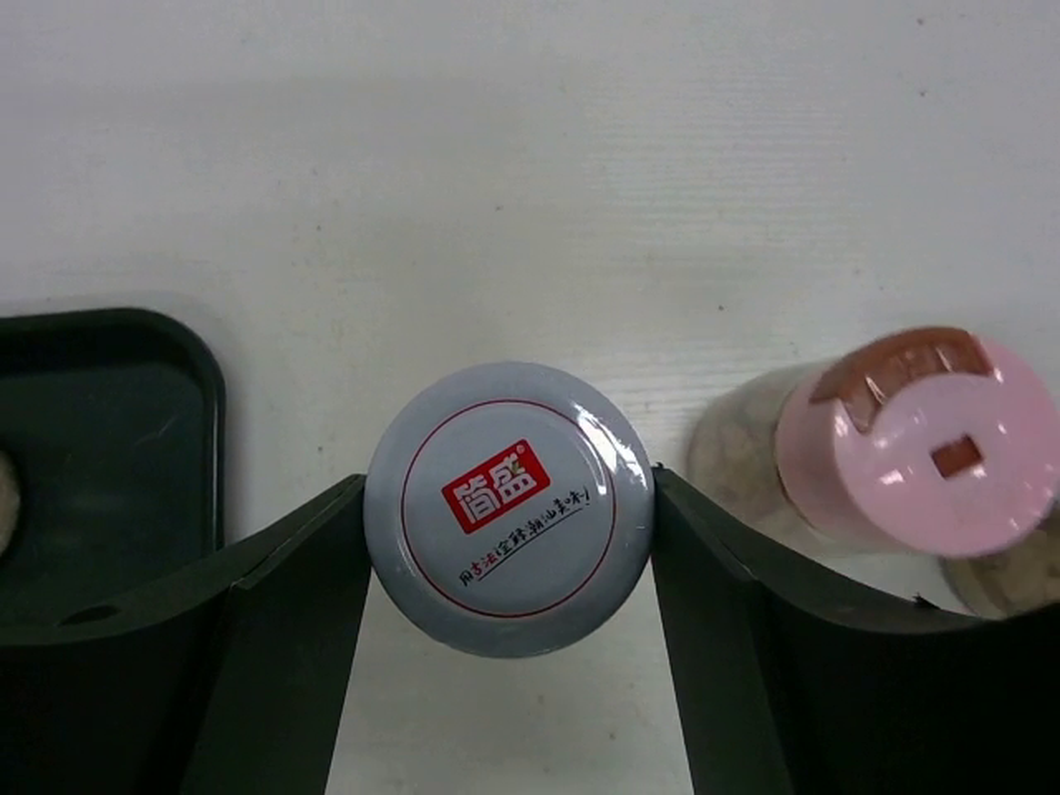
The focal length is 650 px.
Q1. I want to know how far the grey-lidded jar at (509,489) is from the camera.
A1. 5.2 inches.

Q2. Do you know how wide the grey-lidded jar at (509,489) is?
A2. 2.3 inches.

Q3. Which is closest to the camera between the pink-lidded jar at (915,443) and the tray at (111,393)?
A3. The pink-lidded jar.

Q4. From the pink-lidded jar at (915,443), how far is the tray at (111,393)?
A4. 10.5 inches.

